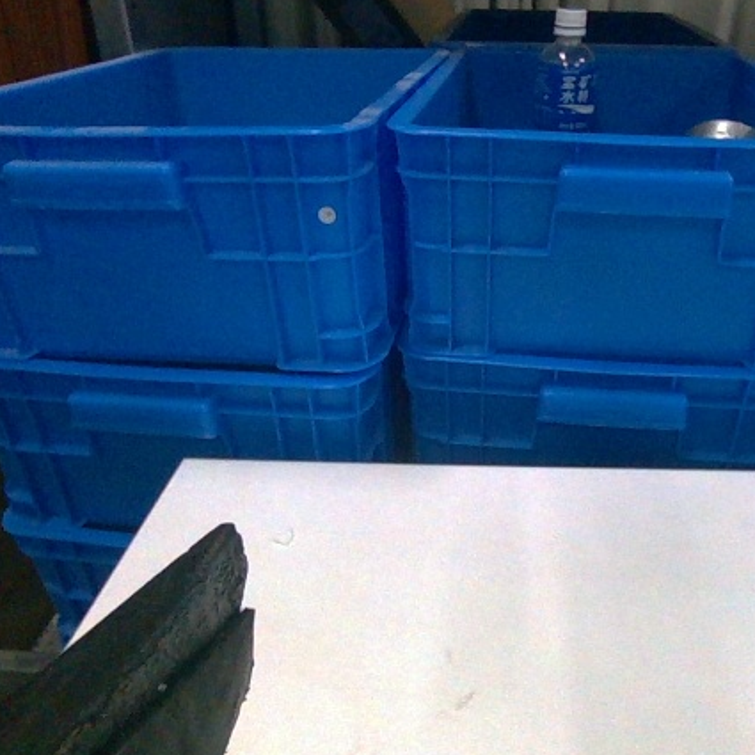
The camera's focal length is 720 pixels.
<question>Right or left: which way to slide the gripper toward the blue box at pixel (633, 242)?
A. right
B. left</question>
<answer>A.</answer>
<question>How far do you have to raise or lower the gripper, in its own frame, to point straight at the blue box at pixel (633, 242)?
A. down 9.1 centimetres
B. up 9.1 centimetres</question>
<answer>A.</answer>
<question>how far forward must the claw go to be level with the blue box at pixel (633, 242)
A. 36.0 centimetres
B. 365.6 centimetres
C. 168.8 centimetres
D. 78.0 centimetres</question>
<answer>A.</answer>
